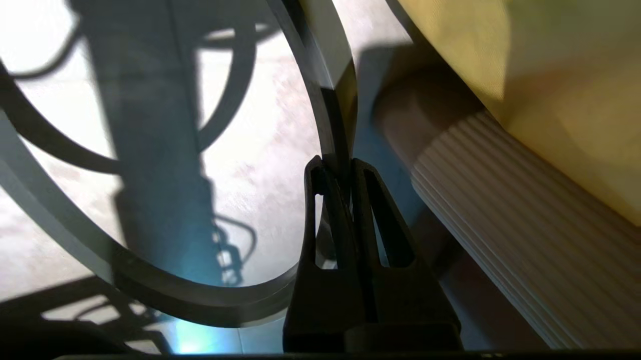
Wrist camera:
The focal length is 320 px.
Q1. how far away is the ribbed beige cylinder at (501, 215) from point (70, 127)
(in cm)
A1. 37.5 cm

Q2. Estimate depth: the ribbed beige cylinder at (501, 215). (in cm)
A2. 27.4 cm

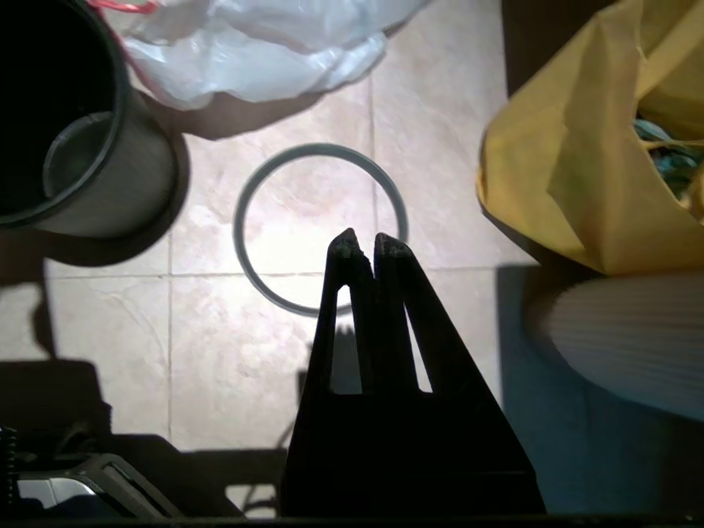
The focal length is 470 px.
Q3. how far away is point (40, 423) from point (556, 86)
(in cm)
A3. 81.2 cm

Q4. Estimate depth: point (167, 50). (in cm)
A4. 51.7 cm

